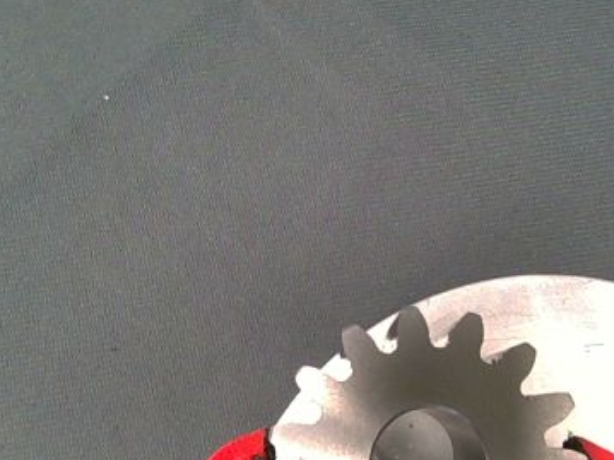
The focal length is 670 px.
the disc at (601,346) depth (from camera) (cm): 13.0
camera range to the spot at pixel (590,250) (cm): 14.7
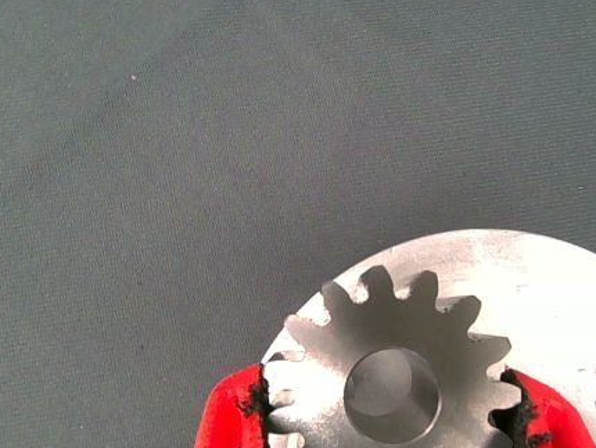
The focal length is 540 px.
the spot at pixel (86,276) depth (from camera) (cm): 14.6
camera range to the spot at pixel (566,236) (cm): 14.7
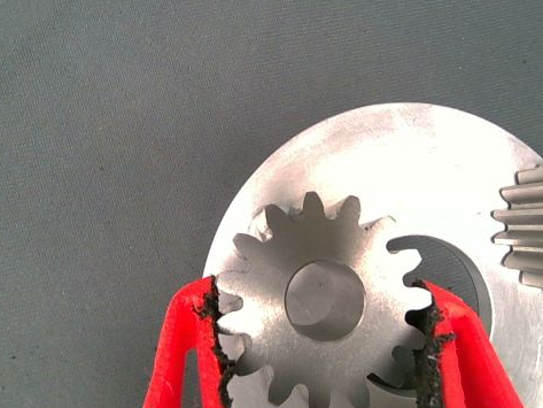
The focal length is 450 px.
the disc at (411,159) depth (from camera) (cm): 13.9
camera range to the spot at pixel (62,33) (cm): 13.7
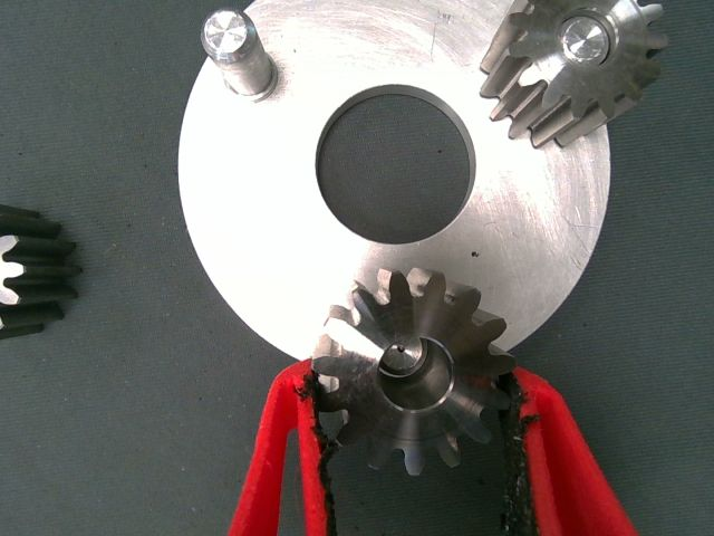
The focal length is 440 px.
the silver disc at (258,213) depth (from camera) (cm): 13.7
camera range to the planetary gear at (415,391) (cm): 8.9
